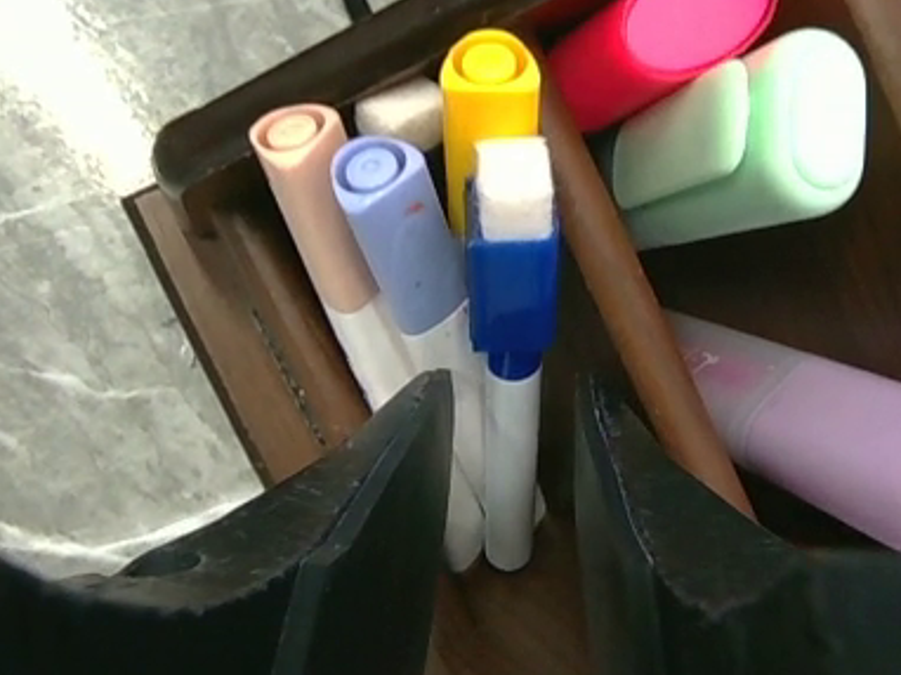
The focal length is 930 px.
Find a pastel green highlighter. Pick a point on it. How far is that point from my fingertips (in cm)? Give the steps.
Where the fingertips would meet: at (507, 396), depth ≈ 14.9 cm
Pastel green highlighter: at (755, 145), depth ≈ 11.4 cm
Forward = object depth - fingertip depth = 11.4 - 14.9 = -3.5 cm
Right of the fingertips ≈ 3.2 cm
Down from the fingertips ≈ -3.5 cm
Distance = sqrt(forward^2 + right^2 + down^2) = sqrt((-3.5)^2 + 3.2^2 + (-3.5)^2) = 5.9 cm
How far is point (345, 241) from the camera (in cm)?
12.8
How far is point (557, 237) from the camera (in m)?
0.117
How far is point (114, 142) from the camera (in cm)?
21.1
